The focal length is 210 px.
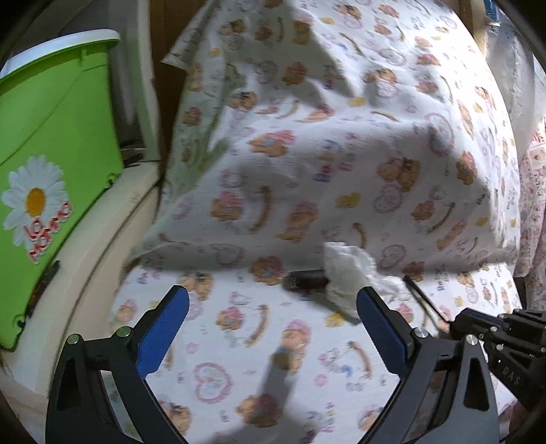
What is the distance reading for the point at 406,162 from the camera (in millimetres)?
124

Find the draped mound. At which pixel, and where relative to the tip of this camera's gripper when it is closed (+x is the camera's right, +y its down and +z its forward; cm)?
(341, 143), offset (4.6, -8.9, -0.7)

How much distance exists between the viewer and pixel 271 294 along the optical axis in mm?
190

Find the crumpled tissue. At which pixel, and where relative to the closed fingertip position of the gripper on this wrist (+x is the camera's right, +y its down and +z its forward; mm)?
(348, 277), offset (64, 6, 32)

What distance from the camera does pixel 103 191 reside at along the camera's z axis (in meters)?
0.279

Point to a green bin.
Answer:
[58,143]

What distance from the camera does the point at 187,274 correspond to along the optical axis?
199 mm

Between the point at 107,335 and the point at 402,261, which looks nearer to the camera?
the point at 107,335

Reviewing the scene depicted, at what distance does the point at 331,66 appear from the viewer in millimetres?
161

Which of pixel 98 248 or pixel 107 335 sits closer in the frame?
pixel 107 335

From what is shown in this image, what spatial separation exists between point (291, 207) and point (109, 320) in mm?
215

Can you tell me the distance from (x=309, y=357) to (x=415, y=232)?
149mm

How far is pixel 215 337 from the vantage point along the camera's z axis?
0.158 m

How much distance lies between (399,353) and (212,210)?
0.480ft

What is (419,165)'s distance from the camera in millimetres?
124

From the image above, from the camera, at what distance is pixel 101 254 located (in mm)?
218

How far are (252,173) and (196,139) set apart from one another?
0.620 ft

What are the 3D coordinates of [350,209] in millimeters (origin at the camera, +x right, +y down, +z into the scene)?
(63, -15, 160)

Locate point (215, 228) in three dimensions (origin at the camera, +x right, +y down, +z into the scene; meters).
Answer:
(-0.044, 0.001, 0.162)

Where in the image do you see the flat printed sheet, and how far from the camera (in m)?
[259,342], 0.158 m

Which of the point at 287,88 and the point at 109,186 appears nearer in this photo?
the point at 287,88
